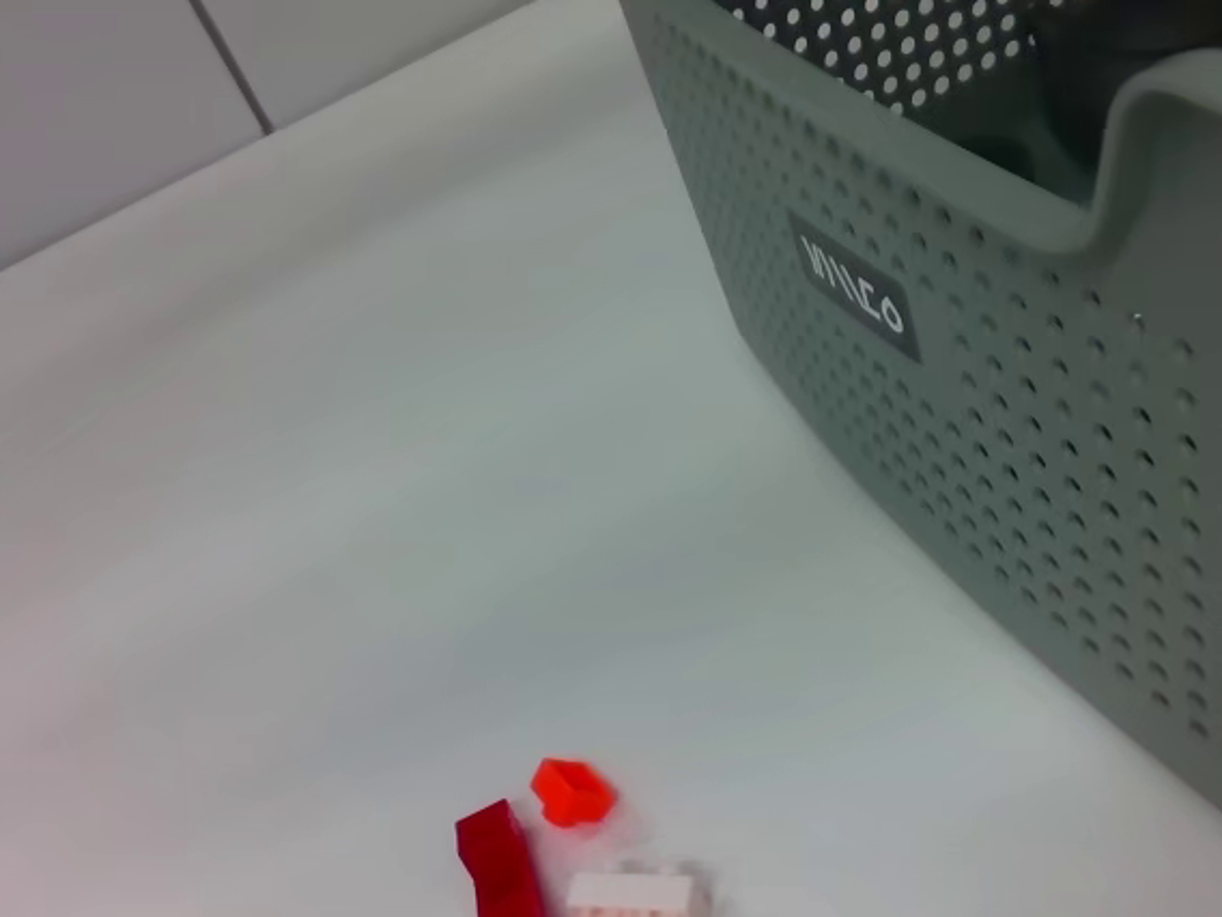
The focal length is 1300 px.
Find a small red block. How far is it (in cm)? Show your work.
Position in the image: (495, 853)
Edges: (477, 897), (537, 881)
Apparent span = sqrt((537 - 477)**2 + (897 - 881)**2) = 62 px
Actual span ~ 1.6 cm
Distance = focal length * actual span / apparent span = 1300 * 1.6 / 62 = 33.5 cm
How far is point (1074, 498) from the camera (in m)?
0.259
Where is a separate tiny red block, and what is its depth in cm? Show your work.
Position in the image: (571, 788)
Edges: (540, 767), (601, 821)
Apparent span = sqrt((601 - 540)**2 + (821 - 767)**2) = 81 px
Actual span ~ 2.1 cm
Distance = focal length * actual span / apparent span = 1300 * 2.1 / 81 = 33.7 cm
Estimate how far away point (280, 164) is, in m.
0.719
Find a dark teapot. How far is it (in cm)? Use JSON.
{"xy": [1106, 35], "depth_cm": 45.2}
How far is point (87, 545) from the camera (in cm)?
51.4
